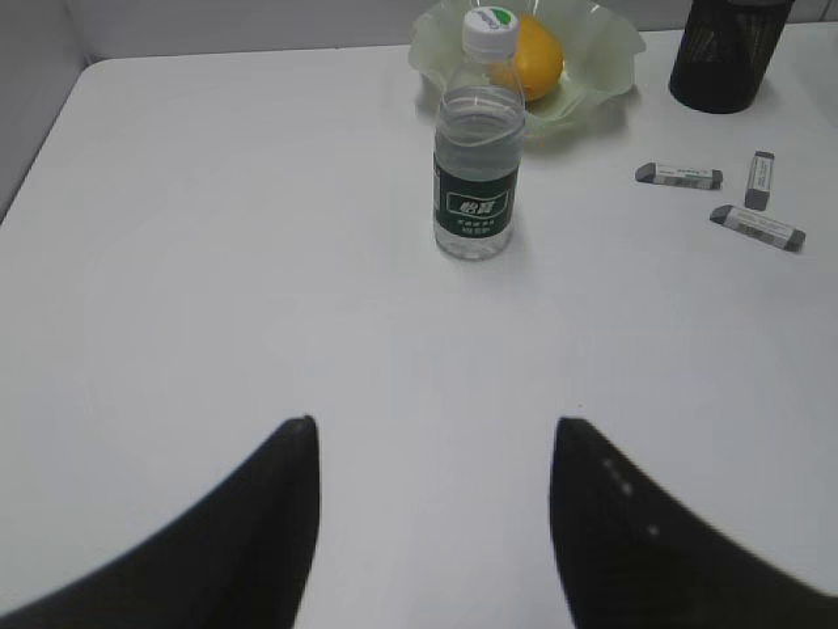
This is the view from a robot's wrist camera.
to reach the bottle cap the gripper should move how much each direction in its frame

right: 35 mm, up: 83 mm, forward: 293 mm

